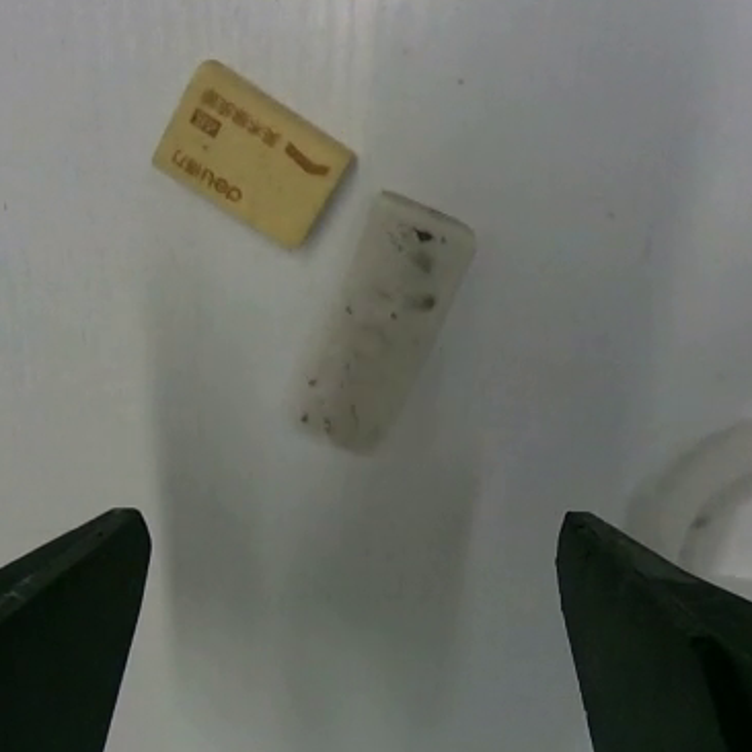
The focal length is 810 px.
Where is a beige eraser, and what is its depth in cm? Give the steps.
Pixel: (235, 146)
Opposite edges: (177, 108), (325, 201)
Span in pixels = √((325 − 177)² + (201 − 108)²) = 175 px
True span ≈ 3.1 cm
Distance = focal length × true span ÷ span in pixels = 810 × 3.1 ÷ 175 = 14.3 cm
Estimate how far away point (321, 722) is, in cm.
22.2
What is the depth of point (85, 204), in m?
0.17
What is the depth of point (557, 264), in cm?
16.3
